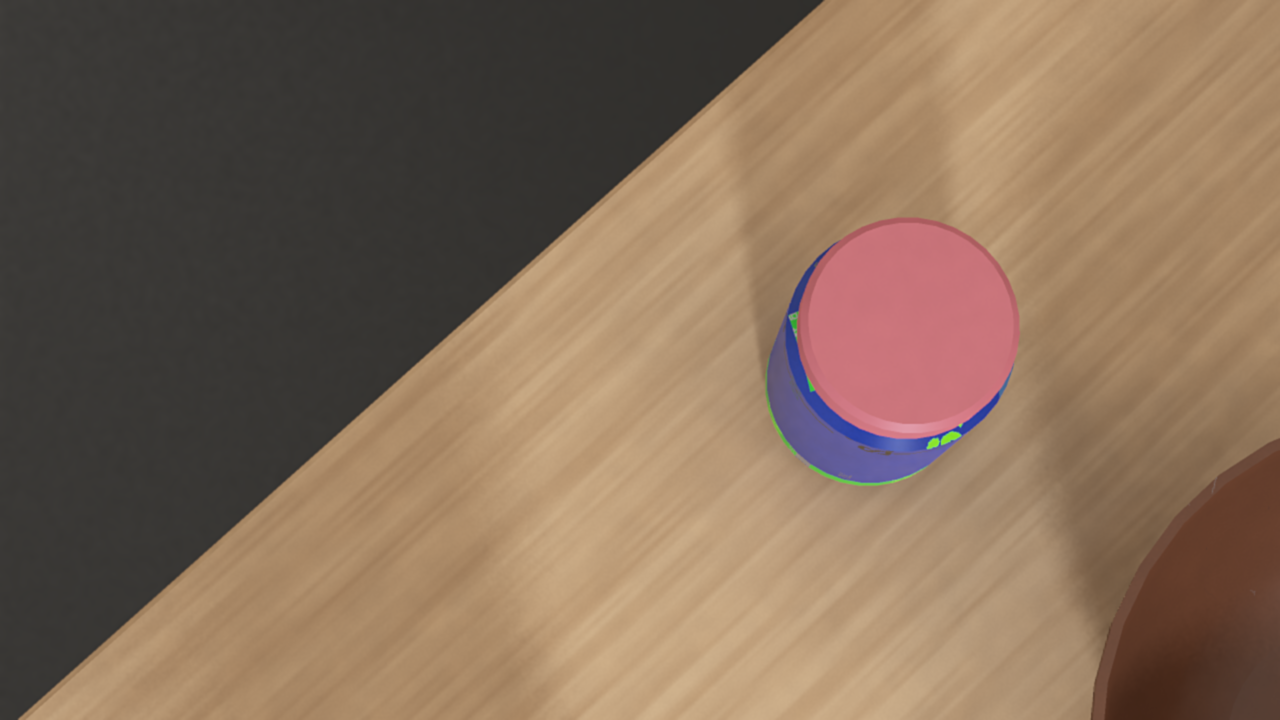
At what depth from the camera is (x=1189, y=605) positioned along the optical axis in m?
0.602

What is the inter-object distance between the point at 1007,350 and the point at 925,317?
0.023 meters

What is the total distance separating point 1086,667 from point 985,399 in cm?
13.5

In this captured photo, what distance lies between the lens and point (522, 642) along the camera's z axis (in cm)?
62.2

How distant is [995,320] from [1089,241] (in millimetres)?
128

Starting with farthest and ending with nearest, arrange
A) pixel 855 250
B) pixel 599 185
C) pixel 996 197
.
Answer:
pixel 599 185
pixel 996 197
pixel 855 250

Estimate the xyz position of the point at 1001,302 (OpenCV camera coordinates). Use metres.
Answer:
(0.095, -0.015, 0.531)

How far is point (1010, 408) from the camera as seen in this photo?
0.635m

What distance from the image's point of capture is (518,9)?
134.0 centimetres

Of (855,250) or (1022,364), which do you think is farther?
(1022,364)

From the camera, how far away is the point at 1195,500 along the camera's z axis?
55.4 cm

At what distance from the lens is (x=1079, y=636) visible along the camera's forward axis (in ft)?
2.045

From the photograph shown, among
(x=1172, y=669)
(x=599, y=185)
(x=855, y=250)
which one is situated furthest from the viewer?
(x=599, y=185)

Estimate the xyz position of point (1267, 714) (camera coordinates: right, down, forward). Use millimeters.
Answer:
(190, 108, 616)

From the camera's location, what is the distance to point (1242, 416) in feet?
2.085

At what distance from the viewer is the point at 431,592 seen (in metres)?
0.624

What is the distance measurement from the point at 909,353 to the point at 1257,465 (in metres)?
0.110

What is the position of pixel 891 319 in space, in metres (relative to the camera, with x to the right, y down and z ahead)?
(0.066, -0.011, 0.530)

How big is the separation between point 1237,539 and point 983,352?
0.125 m

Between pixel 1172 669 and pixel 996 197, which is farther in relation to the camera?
pixel 996 197

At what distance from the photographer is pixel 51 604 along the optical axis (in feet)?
4.171

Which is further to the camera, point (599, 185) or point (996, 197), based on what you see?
point (599, 185)
